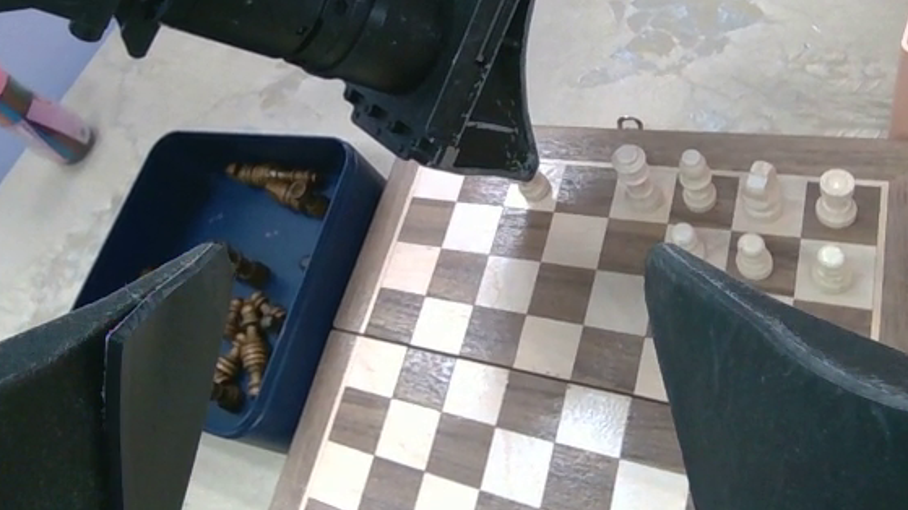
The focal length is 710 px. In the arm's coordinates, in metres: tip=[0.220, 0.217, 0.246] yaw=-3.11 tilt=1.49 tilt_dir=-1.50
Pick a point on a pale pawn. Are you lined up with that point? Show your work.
Pale pawn: pixel (696, 174)
Going straight down, the gripper lands at: (644, 459)
Offset right in the image ≈ 0.050 m
Offset up in the image ≈ 0.114 m
Image right, in the arm's axes = (cos(yaw), sin(yaw)) = (cos(-3.11), sin(-3.11)) = (-1.000, -0.032)
Image up, in the arm's axes = (-sin(yaw), cos(yaw)) = (0.032, -1.000)
Move = offset right × image right + offset up × image up = 0.050 × (-1.000, -0.032) + 0.114 × (0.032, -1.000) = (-0.046, -0.116) m
Goal = tip + move = (0.220, 0.217) + (-0.046, -0.116) = (0.174, 0.101) m
Length of the move = √((-0.046)² + (-0.116)²) = 0.125 m
Lined up (within 0.02 m)? 0.125 ≥ 0.02, so no
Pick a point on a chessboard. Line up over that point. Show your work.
Chessboard: pixel (484, 450)
Going straight down, the gripper lands at: (644, 459)
Offset right in the image ≈ -0.075 m
Offset up in the image ≈ 0.010 m
Image right, in the arm's axes = (cos(yaw), sin(yaw)) = (cos(-3.11), sin(-3.11)) = (-1.000, -0.032)
Image up, in the arm's axes = (-sin(yaw), cos(yaw)) = (0.032, -1.000)
Move = offset right × image right + offset up × image up = -0.075 × (-1.000, -0.032) + 0.010 × (0.032, -1.000) = (0.075, -0.008) m
Goal = tip + move = (0.220, 0.217) + (0.075, -0.008) = (0.295, 0.209) m
Length of the move = √(0.075² + (-0.008)²) = 0.075 m
Already lined up (within 0.02 m)? 0.075 ≥ 0.02, so no
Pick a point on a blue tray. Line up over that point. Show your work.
Blue tray: pixel (189, 207)
Going straight down, the gripper lands at: (644, 459)
Offset right in the image ≈ -0.311 m
Offset up in the image ≈ 0.213 m
Image right, in the arm's axes = (cos(yaw), sin(yaw)) = (cos(-3.11), sin(-3.11)) = (-1.000, -0.032)
Image up, in the arm's axes = (-sin(yaw), cos(yaw)) = (0.032, -1.000)
Move = offset right × image right + offset up × image up = -0.311 × (-1.000, -0.032) + 0.213 × (0.032, -1.000) = (0.318, -0.203) m
Goal = tip + move = (0.220, 0.217) + (0.318, -0.203) = (0.538, 0.014) m
Length of the move = √(0.318² + (-0.203)²) = 0.377 m
Already lined up (within 0.02 m)? 0.377 ≥ 0.02, so no
